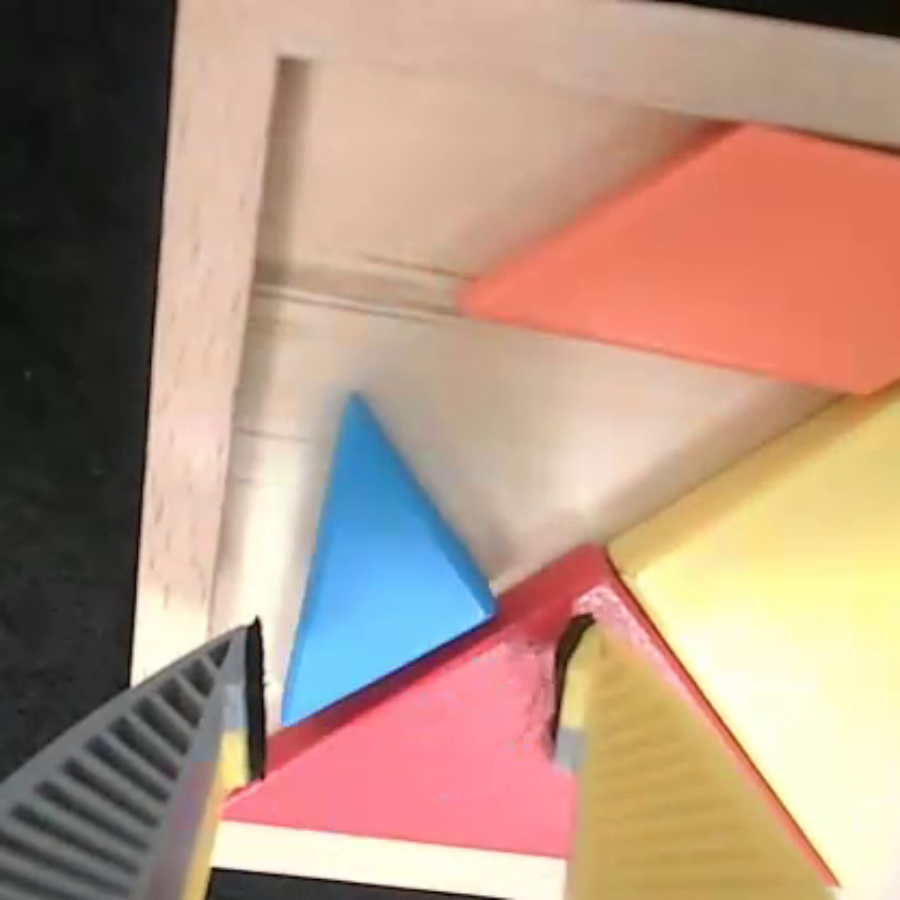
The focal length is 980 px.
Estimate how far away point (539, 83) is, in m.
0.10
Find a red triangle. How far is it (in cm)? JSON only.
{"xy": [442, 758], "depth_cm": 13.6}
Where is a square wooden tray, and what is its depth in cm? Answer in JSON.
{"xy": [208, 325], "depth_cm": 11.5}
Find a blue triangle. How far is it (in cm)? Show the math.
Position in the image: (379, 563)
Edge pixels: (312, 557), (492, 593)
Size in the image = √((492 - 312)² + (593 - 557)²) = 184 px
Real size ≈ 2.4 cm
Depth = focal length × real size / size in the image = 980 × 2.4 / 184 = 12.8 cm
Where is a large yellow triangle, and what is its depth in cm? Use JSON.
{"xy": [834, 626], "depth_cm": 12.5}
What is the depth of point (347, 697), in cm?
13.7
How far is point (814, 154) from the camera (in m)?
0.10
